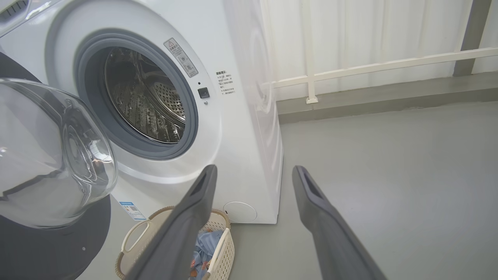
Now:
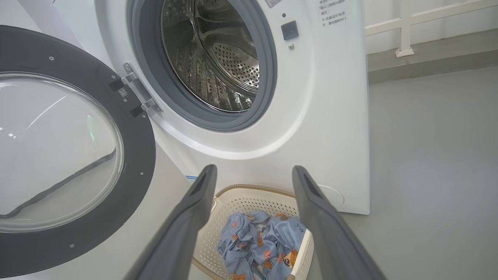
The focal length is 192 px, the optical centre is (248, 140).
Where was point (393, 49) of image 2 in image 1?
[305, 97]
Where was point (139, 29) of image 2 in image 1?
[85, 72]
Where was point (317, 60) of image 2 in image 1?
[222, 113]
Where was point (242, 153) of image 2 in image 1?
[173, 178]
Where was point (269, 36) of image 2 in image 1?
[190, 94]
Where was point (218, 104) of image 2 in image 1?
[156, 134]
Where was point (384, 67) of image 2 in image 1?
[297, 110]
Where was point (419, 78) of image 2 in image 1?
[322, 120]
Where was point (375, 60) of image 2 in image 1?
[291, 104]
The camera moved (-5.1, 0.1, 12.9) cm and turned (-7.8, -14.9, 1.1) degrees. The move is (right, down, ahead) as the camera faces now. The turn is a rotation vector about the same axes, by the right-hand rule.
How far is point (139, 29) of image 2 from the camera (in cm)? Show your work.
Same point in image 1: (85, 72)
Lens distortion: small
With the camera's turn undone = (85, 72) rotated by (7.8, 14.9, -1.1) degrees = (150, 57)
Shift in y = 57 - 29 = 28 px
Pixels from centre = 57 - 140 = -83 px
Depth = (focal length * move down - pixels from centre * move ahead) / shift = (192 * 0.1 - (-83) * 12.9) / 28 = (19.2 - (-1070.7)) / 28 = 1089.9 / 28 = 38.9 cm
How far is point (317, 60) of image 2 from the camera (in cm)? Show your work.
Same point in image 1: (222, 113)
Lens distortion: small
With the camera's turn undone = (222, 113) rotated by (7.8, 14.9, -1.1) degrees = (271, 86)
Shift in x = 271 - 317 = -46 px
Pixels from centre = 271 - 248 = 23 px
Depth = (focal length * move right - pixels from centre * move ahead) / shift = (192 * (-5.1) - 23 * 12.9) / (-46) = (-979.2 - 296.7) / (-46) = -1275.9 / (-46) = 27.7 cm
